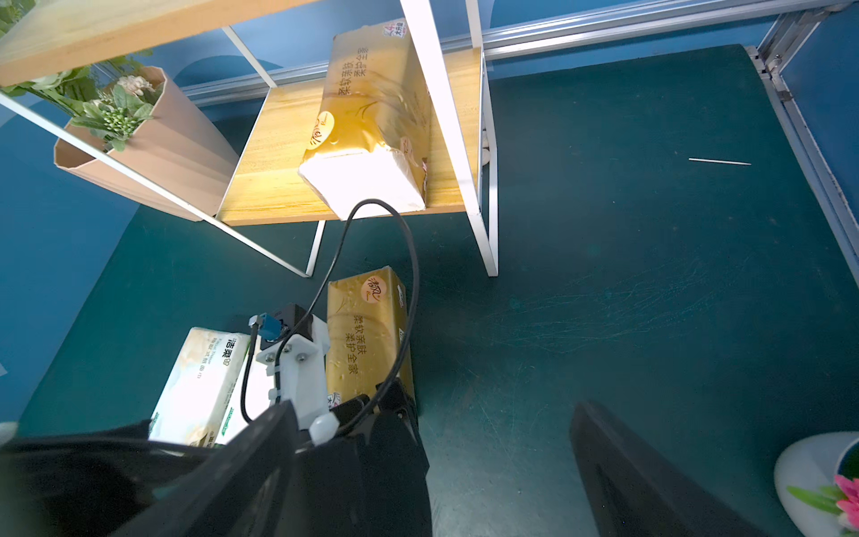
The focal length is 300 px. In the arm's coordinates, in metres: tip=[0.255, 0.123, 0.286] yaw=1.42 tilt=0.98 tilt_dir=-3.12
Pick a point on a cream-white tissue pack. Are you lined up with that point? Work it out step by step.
Cream-white tissue pack: pixel (204, 375)
Spot straight below the gripper: (492, 429)
Error right in the image ≈ -0.359 m
Error up in the image ≈ 0.054 m
Image right, in the arm's axes = (cos(yaw), sin(yaw)) = (cos(1.42), sin(1.42)) = (0.150, 0.989)
Image up, in the arm's axes = (-sin(yaw), cos(yaw)) = (-0.989, 0.150)
Move = error right · image right + error up · image up = -0.359 · (0.150, 0.989) + 0.054 · (-0.989, 0.150) = (-0.107, -0.347) m
New position = tip + move = (0.255, 0.123) + (-0.107, -0.347) = (0.148, -0.224) m
Length of the move = √((-0.107)² + (-0.347)²) = 0.363 m
Lined up (within 0.02 m)? 0.363 ≥ 0.02, so no
